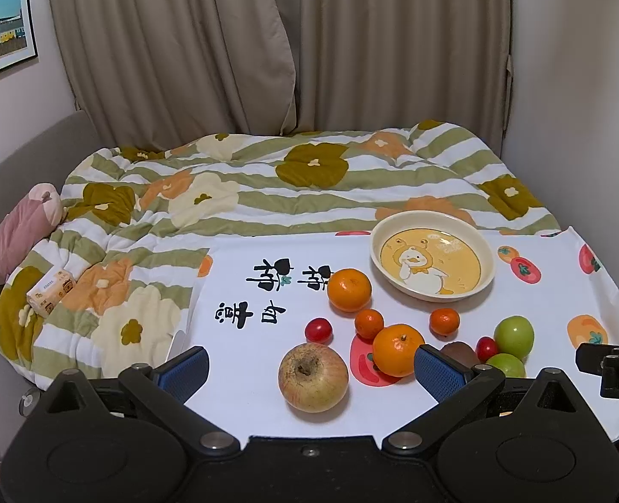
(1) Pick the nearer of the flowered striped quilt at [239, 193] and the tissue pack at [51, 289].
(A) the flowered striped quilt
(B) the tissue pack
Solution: (B) the tissue pack
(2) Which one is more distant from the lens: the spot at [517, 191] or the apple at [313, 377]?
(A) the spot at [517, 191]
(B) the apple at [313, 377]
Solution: (A) the spot at [517, 191]
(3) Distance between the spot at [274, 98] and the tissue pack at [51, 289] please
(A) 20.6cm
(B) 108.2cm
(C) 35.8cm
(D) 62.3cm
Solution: (B) 108.2cm
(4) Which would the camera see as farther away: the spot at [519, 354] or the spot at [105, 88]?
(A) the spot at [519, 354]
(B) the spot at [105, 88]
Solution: (B) the spot at [105, 88]
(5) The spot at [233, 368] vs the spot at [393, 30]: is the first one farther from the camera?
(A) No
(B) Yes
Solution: (A) No
